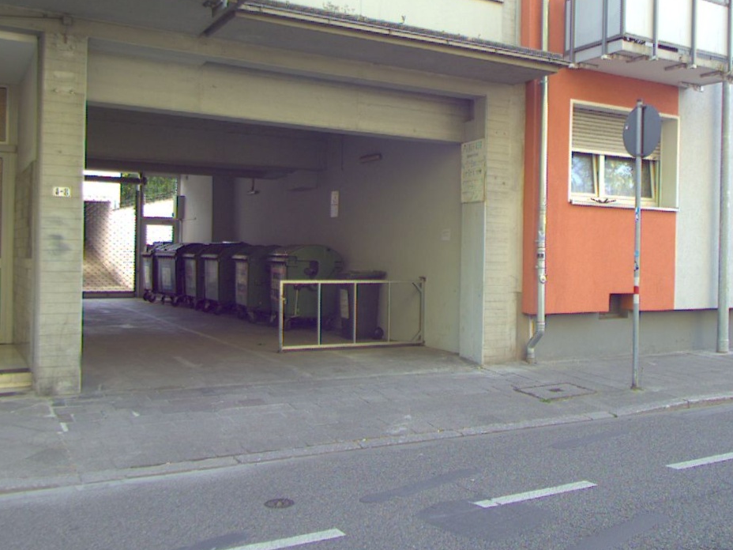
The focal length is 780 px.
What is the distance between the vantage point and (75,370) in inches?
330

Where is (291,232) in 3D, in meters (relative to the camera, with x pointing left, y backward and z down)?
(1.52, -15.97, -0.83)

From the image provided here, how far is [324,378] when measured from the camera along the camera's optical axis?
28.3 ft

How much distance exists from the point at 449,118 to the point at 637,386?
414 cm

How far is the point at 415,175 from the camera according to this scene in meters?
11.7

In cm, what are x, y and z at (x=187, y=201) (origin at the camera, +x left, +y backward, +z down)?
(470, -2071, -187)

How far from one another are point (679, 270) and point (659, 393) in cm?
374

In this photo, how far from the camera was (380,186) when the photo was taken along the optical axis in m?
12.7

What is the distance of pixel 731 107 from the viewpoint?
12.0 metres

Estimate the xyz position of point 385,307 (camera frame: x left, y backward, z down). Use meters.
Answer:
(-0.28, -11.36, 0.45)

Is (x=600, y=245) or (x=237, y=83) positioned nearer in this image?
(x=237, y=83)

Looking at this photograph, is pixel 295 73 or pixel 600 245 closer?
pixel 295 73

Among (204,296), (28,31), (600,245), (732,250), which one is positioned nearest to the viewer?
(28,31)

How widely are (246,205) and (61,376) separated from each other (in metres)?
11.0

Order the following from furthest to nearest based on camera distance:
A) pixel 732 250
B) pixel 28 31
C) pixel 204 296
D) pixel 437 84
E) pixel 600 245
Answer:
pixel 204 296 > pixel 732 250 > pixel 600 245 > pixel 437 84 > pixel 28 31

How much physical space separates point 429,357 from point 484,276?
1.23 meters

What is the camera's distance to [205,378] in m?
8.33

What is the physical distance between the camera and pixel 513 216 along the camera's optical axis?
10246mm

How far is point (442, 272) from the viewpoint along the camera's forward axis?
36.2ft

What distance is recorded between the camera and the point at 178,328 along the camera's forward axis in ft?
40.9

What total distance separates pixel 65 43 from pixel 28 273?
216 cm

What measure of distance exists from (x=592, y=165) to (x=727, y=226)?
2.72 metres

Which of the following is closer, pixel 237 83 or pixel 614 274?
pixel 237 83
